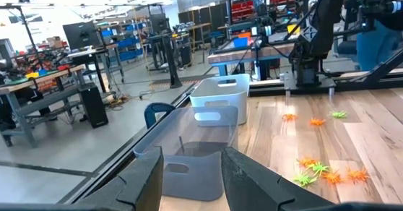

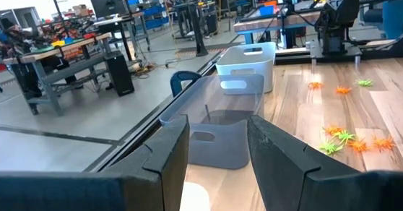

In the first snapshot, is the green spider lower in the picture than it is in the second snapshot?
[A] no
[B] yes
[B] yes
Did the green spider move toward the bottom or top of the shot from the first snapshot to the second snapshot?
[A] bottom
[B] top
[B] top
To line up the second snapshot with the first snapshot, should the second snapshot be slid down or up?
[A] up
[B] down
[B] down
